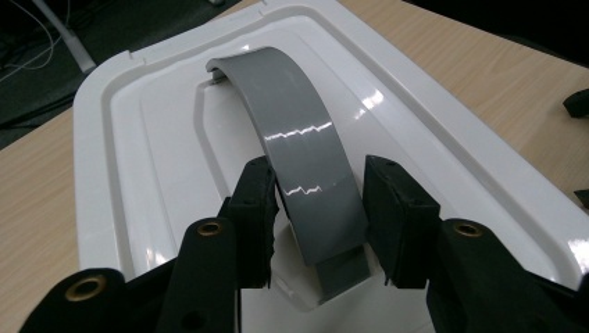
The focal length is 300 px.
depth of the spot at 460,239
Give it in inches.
2.7 in.

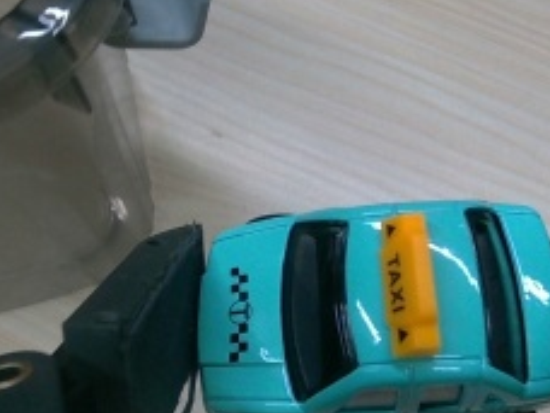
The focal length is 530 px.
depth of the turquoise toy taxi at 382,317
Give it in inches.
2.8 in.

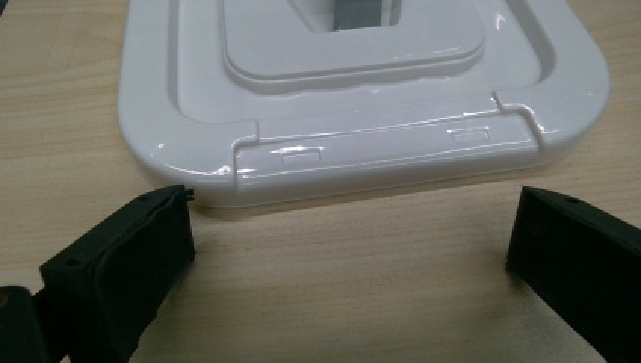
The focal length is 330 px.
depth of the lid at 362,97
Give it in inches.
4.6 in.

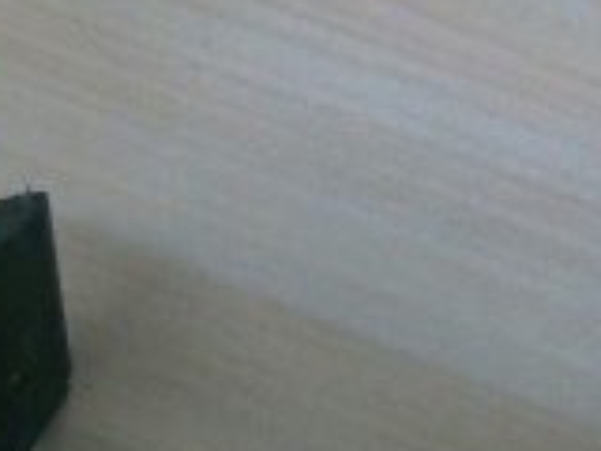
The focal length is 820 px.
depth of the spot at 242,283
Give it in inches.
4.1 in.

